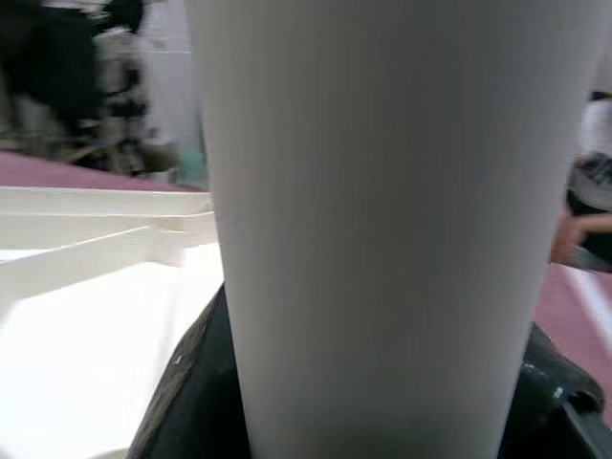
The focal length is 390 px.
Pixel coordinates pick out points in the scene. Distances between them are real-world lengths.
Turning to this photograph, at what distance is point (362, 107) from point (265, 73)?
1.4 centimetres

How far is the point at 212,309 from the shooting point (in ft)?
0.233

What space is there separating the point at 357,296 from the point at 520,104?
0.118 ft

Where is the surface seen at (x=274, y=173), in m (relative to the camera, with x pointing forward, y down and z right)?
(0.057, -0.008, -0.005)

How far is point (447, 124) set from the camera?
53mm

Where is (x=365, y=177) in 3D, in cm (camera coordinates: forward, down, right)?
(5.5, -0.7, 0.8)

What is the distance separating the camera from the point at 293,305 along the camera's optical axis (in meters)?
0.062

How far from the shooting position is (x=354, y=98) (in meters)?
0.052

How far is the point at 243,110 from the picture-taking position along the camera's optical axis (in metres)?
0.057

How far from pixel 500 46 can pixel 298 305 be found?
0.151 ft

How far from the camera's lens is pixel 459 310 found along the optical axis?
0.061 metres

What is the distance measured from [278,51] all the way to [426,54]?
19 mm

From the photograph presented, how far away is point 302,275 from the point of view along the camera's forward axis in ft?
0.199

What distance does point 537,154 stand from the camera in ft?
0.188

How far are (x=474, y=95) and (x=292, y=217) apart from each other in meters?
0.030

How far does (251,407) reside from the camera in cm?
6.2

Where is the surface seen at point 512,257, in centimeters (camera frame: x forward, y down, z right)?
(6.1, 0.5, 3.3)

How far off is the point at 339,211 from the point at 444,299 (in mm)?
22
